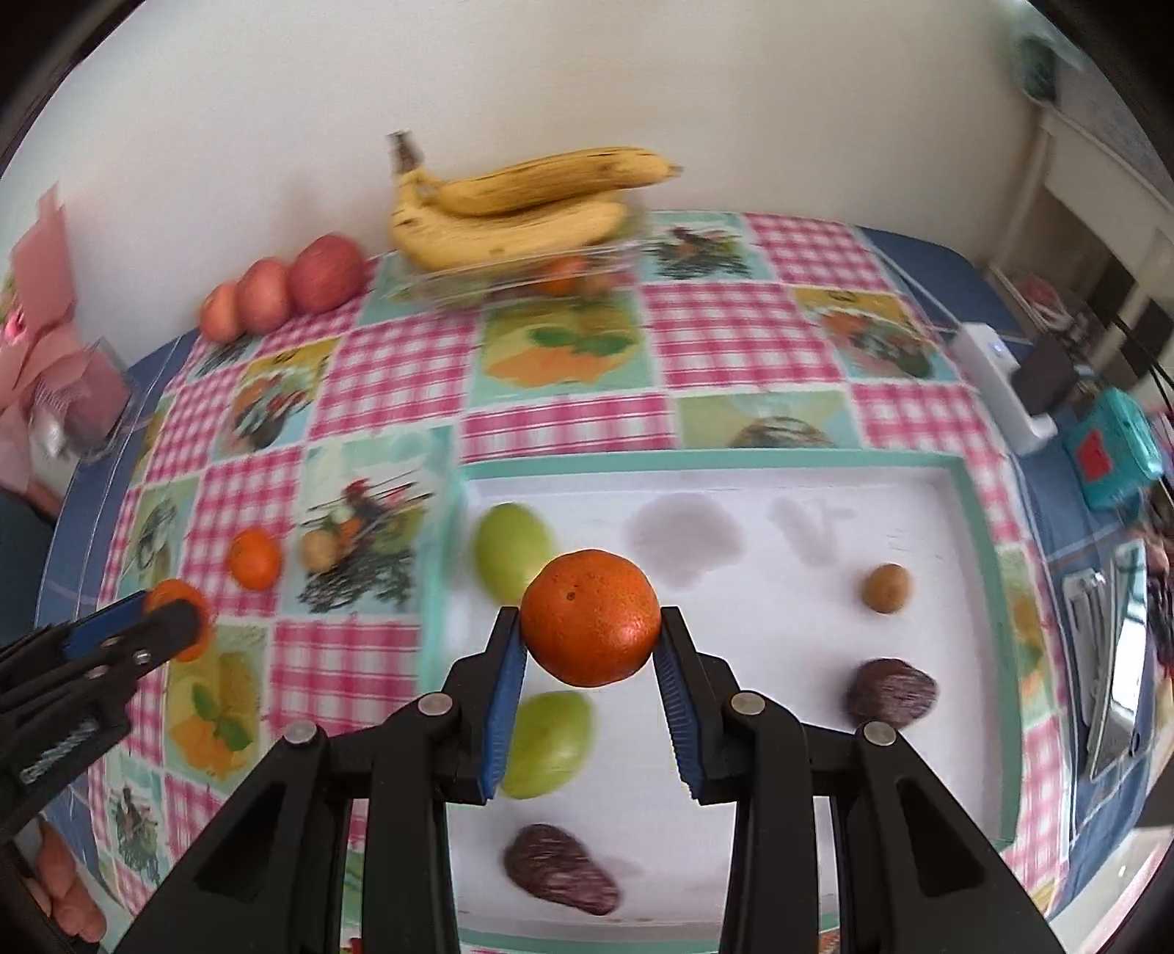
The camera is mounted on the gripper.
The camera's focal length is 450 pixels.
> Which of these two is further from the camera: the orange @ <588, 610>, the tray @ <789, 531>?
tray
> Tell me how wide the orange @ <588, 610> is. Use centimeters. Number only.
3.3
